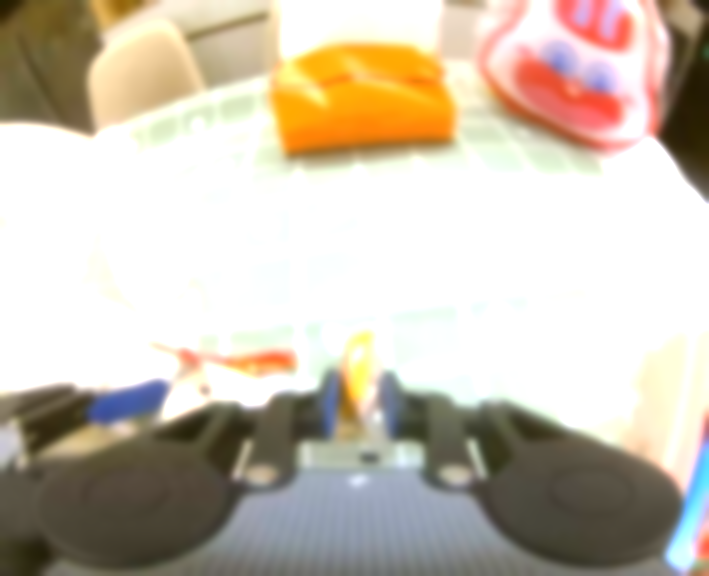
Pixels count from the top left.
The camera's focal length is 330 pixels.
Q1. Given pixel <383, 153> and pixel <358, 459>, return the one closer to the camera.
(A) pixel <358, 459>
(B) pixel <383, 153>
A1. (A)

